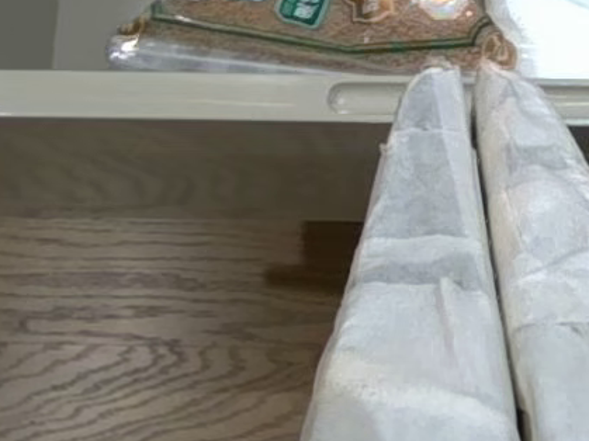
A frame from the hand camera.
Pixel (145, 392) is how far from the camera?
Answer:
934 mm
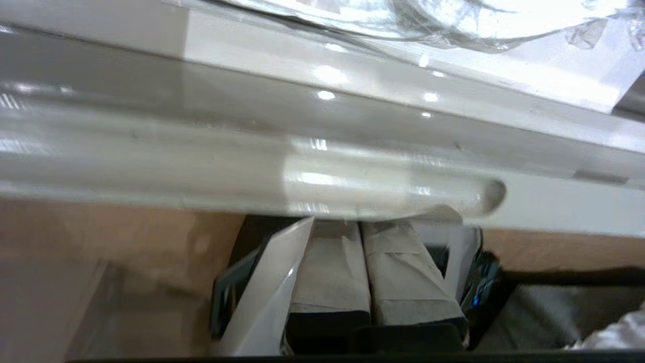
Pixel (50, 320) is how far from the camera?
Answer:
578 mm
